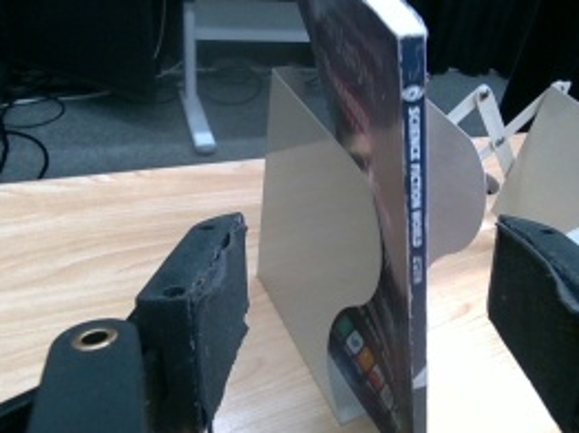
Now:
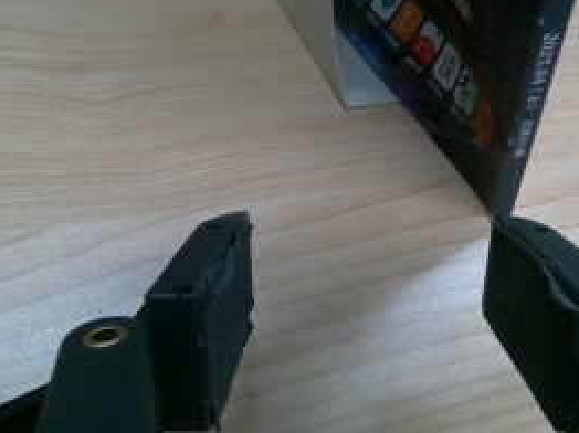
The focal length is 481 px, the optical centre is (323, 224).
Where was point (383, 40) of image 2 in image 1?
[357, 373]
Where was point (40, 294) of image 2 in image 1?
out of view
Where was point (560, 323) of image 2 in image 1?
on the gripper
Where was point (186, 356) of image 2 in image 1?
on the gripper
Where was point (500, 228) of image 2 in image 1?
on the gripper
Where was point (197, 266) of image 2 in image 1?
on the gripper
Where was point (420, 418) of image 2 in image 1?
out of view
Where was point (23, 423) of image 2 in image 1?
on the gripper
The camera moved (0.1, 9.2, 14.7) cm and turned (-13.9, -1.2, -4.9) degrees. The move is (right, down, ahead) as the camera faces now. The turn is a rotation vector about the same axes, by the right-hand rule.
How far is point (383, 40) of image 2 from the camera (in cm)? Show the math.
Same point in image 1: (357, 373)
Lens distortion: small
Without the rotation = (357, 373) rotated by (13.9, 1.2, 4.9) degrees = (358, 255)
Parallax in y = 255 − 40 = 215 px
Pixels from centre = 255 − 224 = 31 px
Depth = (focal length × move down − pixels from centre × move ahead) / parallax = (481 × 9.2 − 31 × 14.7) / 215 = (4425.2 − 455.7) / 215 = 3969.5 / 215 = 18.5 cm
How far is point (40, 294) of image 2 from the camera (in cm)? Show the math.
Same point in image 1: out of view, so can't triangulate
Depth by eye ≈ 11.6 cm
